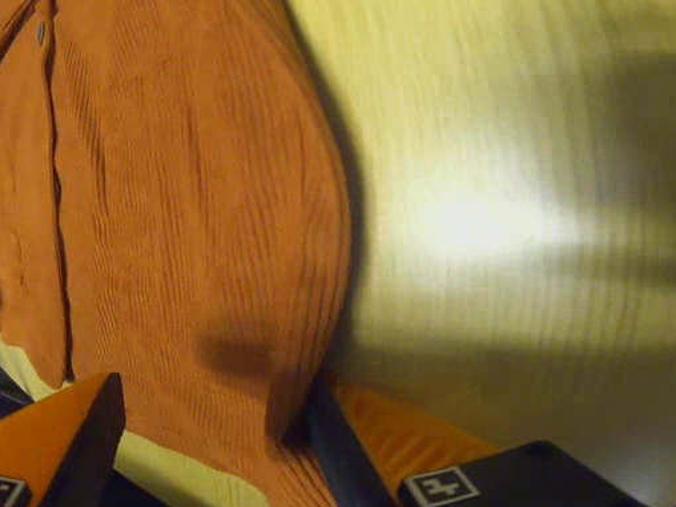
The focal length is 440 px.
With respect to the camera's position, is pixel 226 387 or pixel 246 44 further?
pixel 226 387

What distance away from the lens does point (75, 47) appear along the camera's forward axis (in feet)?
0.620

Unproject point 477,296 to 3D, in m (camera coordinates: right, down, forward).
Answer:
(0.042, 0.015, 0.122)

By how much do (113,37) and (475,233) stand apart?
198mm

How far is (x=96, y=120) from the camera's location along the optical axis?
0.187 metres

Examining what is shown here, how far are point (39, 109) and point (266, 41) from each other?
19.6cm

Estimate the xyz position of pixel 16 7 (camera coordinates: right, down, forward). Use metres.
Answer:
(-0.240, -0.221, 0.211)

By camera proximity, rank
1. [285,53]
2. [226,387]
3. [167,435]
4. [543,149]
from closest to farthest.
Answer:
1. [543,149]
2. [285,53]
3. [226,387]
4. [167,435]

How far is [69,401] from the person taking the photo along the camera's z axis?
11.0 cm

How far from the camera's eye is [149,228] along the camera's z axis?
17.9 centimetres

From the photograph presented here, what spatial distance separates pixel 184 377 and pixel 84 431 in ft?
0.263

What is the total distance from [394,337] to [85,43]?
0.763 feet

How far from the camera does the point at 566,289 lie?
0.109 m

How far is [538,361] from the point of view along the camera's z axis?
114 millimetres

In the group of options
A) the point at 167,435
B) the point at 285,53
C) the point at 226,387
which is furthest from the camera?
the point at 167,435

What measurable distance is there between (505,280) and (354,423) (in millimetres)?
60

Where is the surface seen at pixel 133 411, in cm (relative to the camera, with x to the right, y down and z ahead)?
(-10.6, 10.5, 20.6)

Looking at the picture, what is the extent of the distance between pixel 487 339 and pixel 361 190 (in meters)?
0.065

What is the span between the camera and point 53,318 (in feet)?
0.794

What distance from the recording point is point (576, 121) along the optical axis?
0.099 meters

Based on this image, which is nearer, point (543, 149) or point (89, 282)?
point (543, 149)

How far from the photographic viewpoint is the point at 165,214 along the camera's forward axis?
0.566 feet

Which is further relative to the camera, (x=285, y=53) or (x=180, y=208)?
(x=180, y=208)
